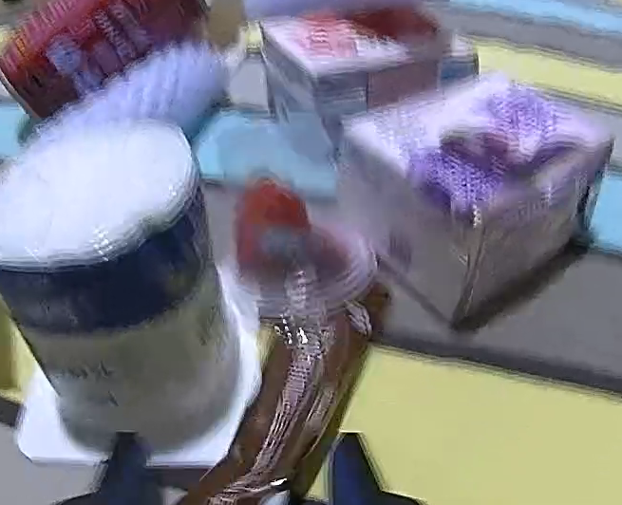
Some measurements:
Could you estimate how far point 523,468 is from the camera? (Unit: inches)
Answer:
4.9
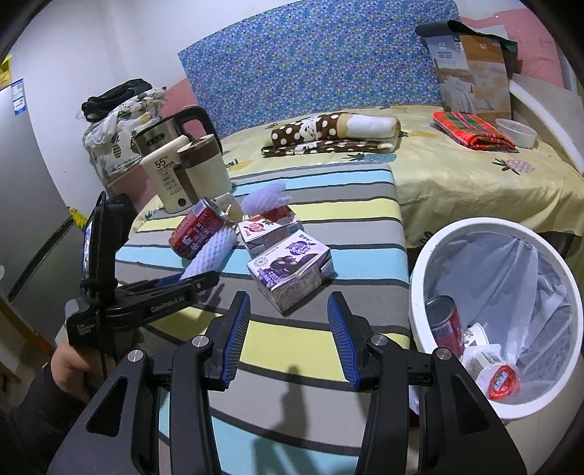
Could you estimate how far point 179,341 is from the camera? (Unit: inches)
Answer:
8.3
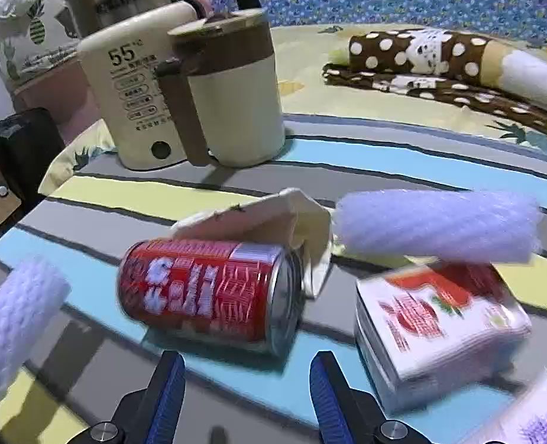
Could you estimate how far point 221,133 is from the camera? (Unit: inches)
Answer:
11.7
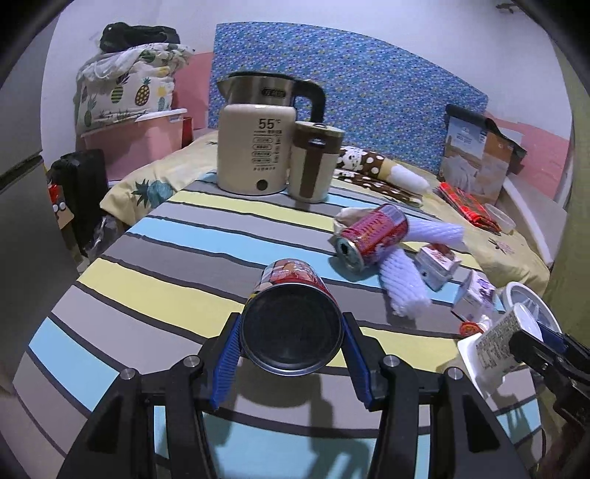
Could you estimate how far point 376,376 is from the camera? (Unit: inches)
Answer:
2.7
